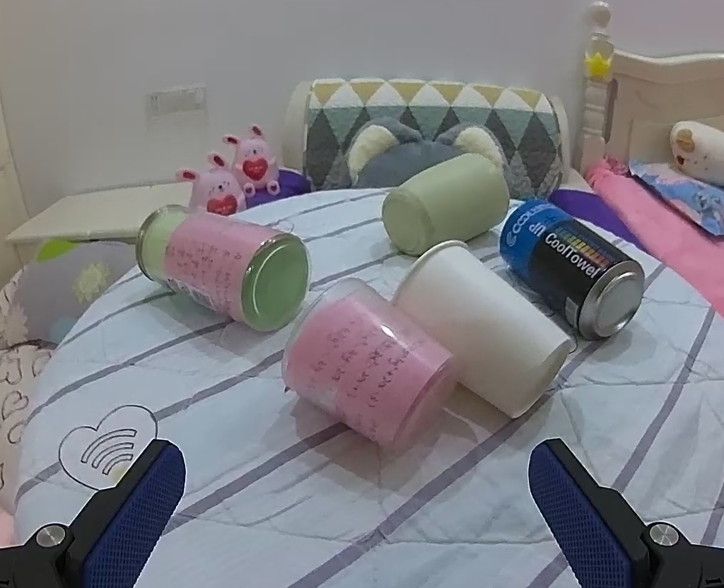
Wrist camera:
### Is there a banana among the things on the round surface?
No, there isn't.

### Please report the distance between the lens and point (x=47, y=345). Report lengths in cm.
94.8 cm

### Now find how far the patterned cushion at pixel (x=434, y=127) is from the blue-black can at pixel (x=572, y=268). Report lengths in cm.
84.8 cm

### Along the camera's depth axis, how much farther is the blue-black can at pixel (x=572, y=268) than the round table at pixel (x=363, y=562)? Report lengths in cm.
11.6 cm

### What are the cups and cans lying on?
They are lying on a round surface covered with a pale, striped, quilted cloth in a bedroom.

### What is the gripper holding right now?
The gripper isn't holding anything; its jaws are open and empty.

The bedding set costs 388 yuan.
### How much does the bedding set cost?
388 yuan

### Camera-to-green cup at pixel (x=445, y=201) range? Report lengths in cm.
35.6 cm

